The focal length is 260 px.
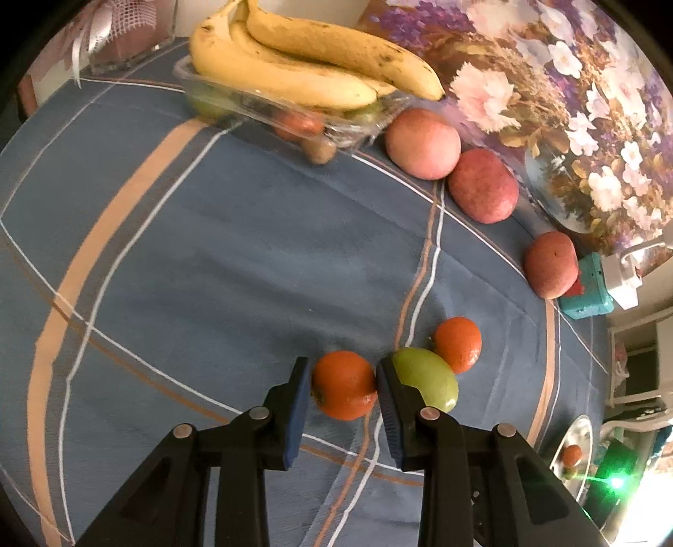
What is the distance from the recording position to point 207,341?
131mm

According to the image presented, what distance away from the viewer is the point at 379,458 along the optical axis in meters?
0.145

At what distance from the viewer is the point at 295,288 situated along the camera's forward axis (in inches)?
6.14

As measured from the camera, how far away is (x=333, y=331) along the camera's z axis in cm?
15.7

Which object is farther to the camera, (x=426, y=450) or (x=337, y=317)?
(x=337, y=317)

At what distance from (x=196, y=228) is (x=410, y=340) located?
163mm

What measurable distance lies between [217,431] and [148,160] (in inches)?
7.94

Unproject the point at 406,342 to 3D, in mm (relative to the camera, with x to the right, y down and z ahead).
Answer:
(45, 33, 172)

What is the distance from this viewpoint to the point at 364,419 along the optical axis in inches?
5.86

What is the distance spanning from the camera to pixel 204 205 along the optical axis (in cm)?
15.0

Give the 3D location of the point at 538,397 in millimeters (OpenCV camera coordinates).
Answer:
(219, 113, 208)

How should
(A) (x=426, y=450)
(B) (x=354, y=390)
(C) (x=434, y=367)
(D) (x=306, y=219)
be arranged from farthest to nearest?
(D) (x=306, y=219)
(C) (x=434, y=367)
(B) (x=354, y=390)
(A) (x=426, y=450)

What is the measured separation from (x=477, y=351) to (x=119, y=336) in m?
0.231

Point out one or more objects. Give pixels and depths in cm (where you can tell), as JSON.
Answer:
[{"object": "green fruit", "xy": [427, 378], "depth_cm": 13.9}, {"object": "orange mandarin", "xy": [344, 385], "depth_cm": 11.3}, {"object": "blue checked tablecloth", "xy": [210, 261], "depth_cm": 14.3}, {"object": "clear tray", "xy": [252, 105]}]

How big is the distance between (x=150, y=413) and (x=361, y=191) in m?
0.214

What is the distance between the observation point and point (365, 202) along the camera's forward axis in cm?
19.1

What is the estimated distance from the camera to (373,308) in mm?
170

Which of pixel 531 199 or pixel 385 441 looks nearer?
pixel 385 441
